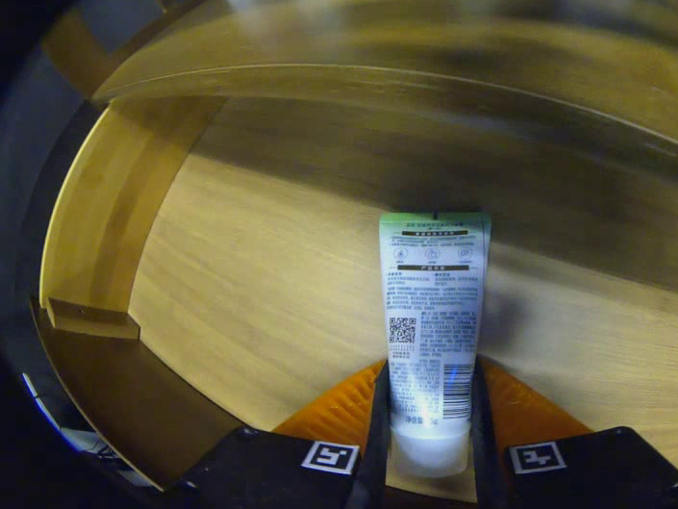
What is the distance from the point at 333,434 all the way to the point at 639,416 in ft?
0.54

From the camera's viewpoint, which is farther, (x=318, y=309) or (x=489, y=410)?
(x=318, y=309)

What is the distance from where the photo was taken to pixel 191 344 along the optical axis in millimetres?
208

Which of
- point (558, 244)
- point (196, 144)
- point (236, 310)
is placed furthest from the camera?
point (196, 144)

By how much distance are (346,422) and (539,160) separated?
0.17m

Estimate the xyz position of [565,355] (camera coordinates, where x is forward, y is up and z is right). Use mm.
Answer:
(117, -60, 105)

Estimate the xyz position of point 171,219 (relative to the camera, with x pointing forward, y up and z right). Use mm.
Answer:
(240, 30, -146)

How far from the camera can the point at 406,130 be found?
17.2cm

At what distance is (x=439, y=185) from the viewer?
158 mm

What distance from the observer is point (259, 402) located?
179 mm

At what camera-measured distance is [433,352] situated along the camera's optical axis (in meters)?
0.11

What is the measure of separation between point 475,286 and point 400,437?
0.09m

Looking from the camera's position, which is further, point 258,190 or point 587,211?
point 258,190

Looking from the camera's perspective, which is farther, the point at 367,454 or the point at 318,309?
the point at 318,309

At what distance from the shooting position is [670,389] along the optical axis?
8.3cm

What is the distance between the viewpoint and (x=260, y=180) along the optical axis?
206 millimetres

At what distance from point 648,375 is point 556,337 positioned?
67 mm

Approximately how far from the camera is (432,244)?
4.10 inches

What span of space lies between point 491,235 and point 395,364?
86mm

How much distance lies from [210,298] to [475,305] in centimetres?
17.4

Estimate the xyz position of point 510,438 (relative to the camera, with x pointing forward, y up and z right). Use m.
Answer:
(0.065, -0.062, 0.042)

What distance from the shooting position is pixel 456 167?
15.6 centimetres

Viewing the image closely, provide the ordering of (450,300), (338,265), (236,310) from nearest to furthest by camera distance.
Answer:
1. (450,300)
2. (338,265)
3. (236,310)
